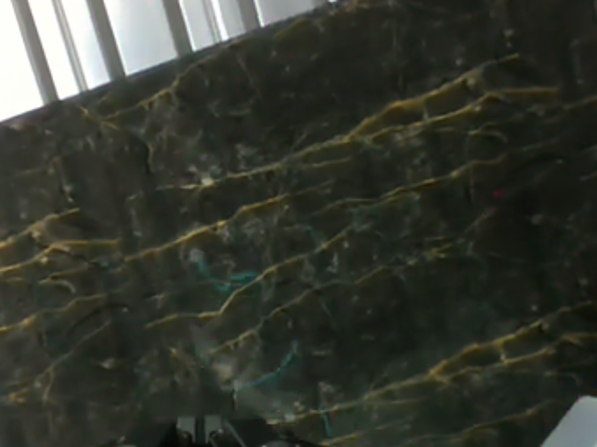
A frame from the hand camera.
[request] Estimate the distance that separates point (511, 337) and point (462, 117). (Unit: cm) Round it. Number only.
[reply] 13
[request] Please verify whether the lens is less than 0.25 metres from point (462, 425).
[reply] no
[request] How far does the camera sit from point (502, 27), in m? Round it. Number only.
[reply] 0.45
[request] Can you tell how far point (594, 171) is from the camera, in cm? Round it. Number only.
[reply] 47
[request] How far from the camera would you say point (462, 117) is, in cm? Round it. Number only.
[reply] 46
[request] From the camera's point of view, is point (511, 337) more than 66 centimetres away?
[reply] no
